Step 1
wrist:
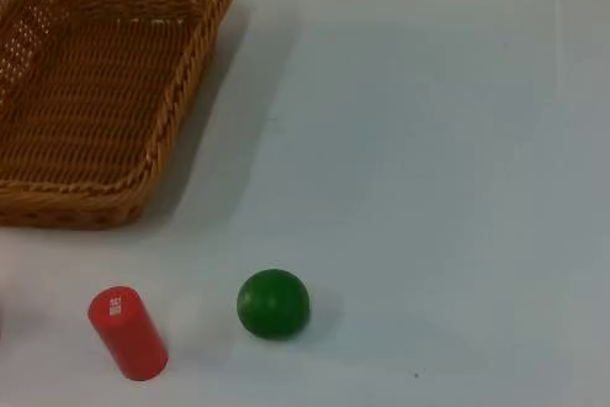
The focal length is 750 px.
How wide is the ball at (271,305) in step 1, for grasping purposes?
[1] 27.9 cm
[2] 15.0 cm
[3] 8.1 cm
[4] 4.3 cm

4

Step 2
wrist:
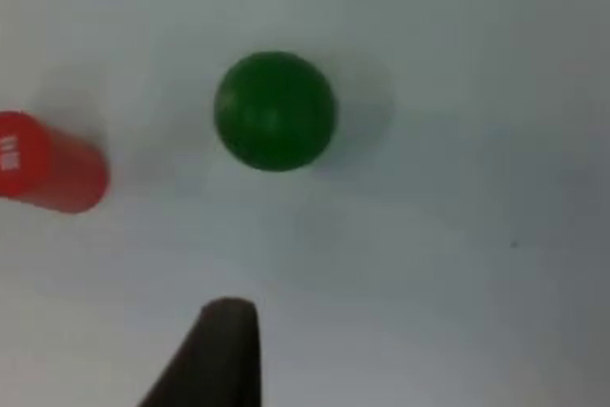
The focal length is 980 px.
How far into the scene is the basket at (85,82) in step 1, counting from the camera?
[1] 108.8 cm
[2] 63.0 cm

2

